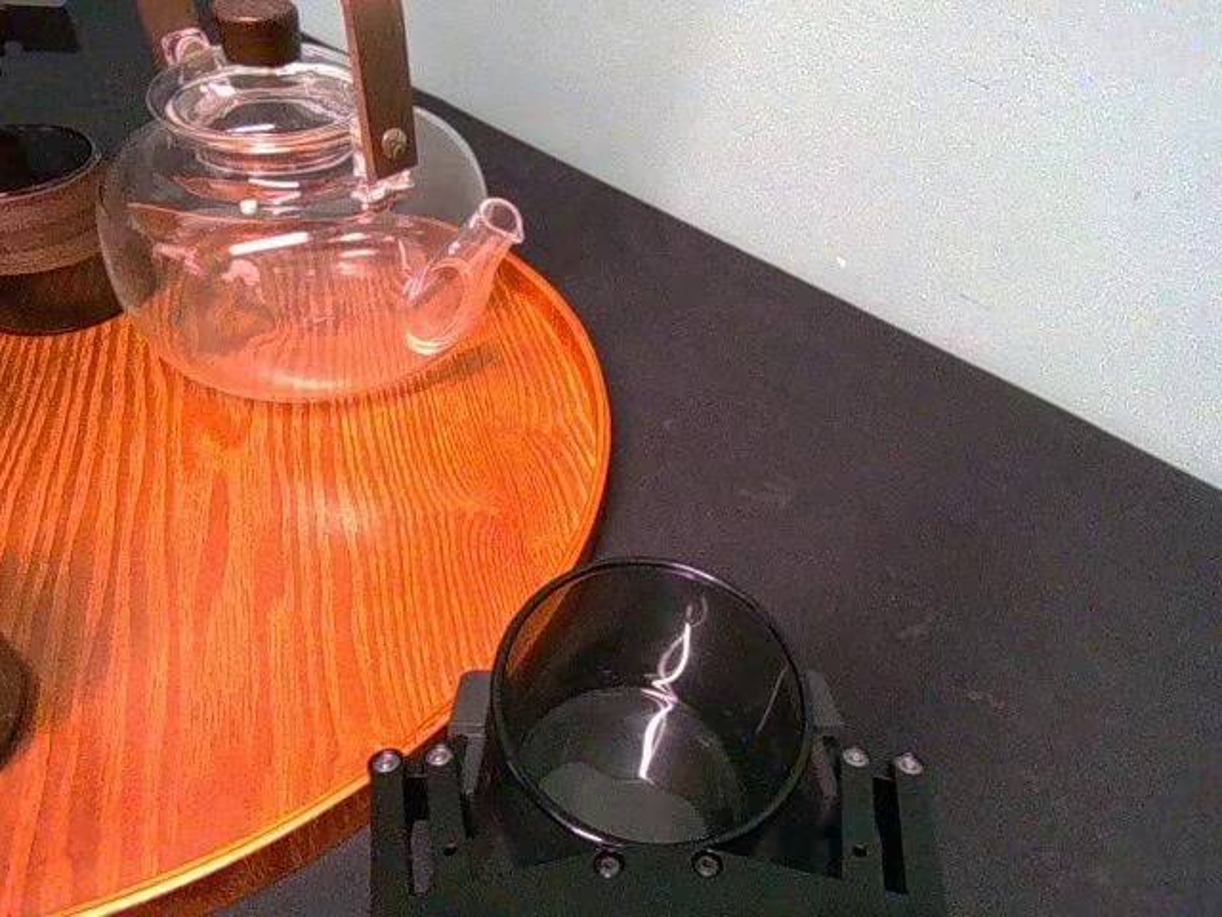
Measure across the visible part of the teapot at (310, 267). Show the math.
True size: about 12.5 cm
Opposite edges: (310, 44), (310, 400)
Size in the image = 400 - 44 = 356 px
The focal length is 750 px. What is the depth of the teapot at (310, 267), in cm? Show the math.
Distance from the camera = focal length * true size / size in the image = 750 * 12.5 / 356 = 26.3 cm
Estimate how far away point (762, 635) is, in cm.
17.5
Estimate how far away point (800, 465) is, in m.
0.29
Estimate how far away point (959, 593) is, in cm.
25.0
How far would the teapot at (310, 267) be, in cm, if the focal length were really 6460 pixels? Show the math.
Distance from the camera = focal length * true size / size in the image = 6460 * 12.5 / 356 = 226.8 cm
